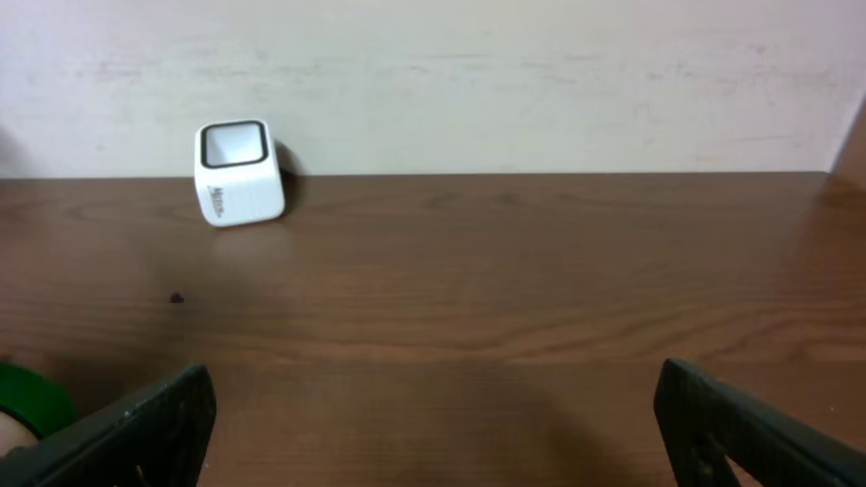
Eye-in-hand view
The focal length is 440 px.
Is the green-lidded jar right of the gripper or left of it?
Left
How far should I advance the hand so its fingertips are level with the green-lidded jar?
10.5 centimeters
